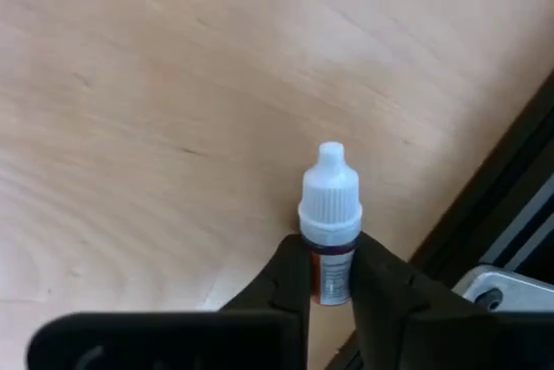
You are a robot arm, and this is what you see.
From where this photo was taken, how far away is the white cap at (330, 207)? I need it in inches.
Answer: 3.5
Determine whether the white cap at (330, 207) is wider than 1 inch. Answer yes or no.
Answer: No.
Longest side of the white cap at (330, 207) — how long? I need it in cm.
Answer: 2.8
